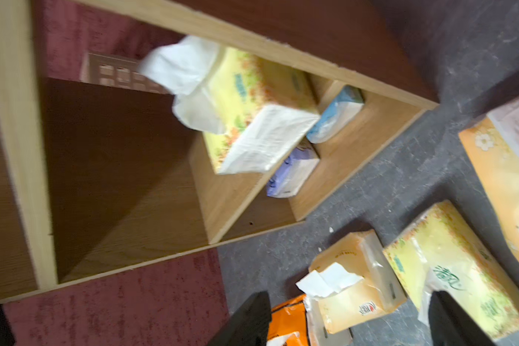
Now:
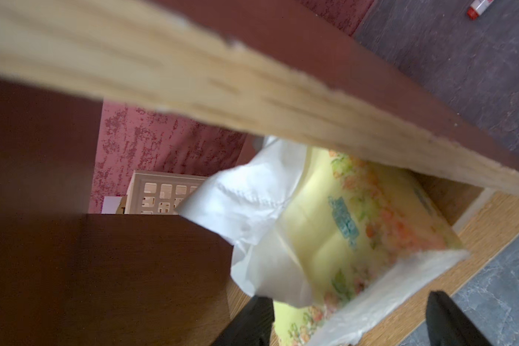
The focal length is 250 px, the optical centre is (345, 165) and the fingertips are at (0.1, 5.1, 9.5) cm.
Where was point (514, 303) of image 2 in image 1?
[405, 168]
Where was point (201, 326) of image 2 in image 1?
[169, 176]
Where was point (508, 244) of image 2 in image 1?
[405, 127]
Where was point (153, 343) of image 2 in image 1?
[132, 182]
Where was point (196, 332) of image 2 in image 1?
[166, 179]
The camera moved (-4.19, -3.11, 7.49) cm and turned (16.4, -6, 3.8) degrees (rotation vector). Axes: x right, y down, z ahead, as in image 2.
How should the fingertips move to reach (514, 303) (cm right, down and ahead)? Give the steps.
Match in image 1: (405, 168)
Lens distortion: small
Corrected for the turn = (405, 168) rotated by (-16.4, 6, -3.8) degrees = (440, 238)
Parallax in x = 440 - 514 = -74 px
Pixels from centre = 440 - 345 = 95 px
Depth = (focal length · move right - pixels from centre · move ahead) / parallax = (250 · (-4.19) - 95 · 7.49) / (-74) = (-1047.5 - 711.55) / (-74) = -1759.05 / (-74) = 23.8 cm
Right of the camera ≈ 16.1 cm
Down from the camera ≈ 12.3 cm
Offset = (right, down, depth) - fingertips = (16.1, 12.3, 23.8) - (0.1, 5.1, 9.5) = (16.0, 7.2, 14.3) cm
Between the fingers? no
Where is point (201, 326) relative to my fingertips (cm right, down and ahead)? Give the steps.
Match in image 1: (169, 176)
Lens distortion: small, but non-square pixels can throw off triangulation
Depth by eye ≈ 27.0 cm
Right of the camera ≈ -15.6 cm
Down from the camera ≈ 16.2 cm
Offset = (right, down, depth) - fingertips = (-15.6, 16.2, 27.0) - (0.1, 5.1, 9.5) = (-15.7, 11.1, 17.5) cm
Between the fingers? no
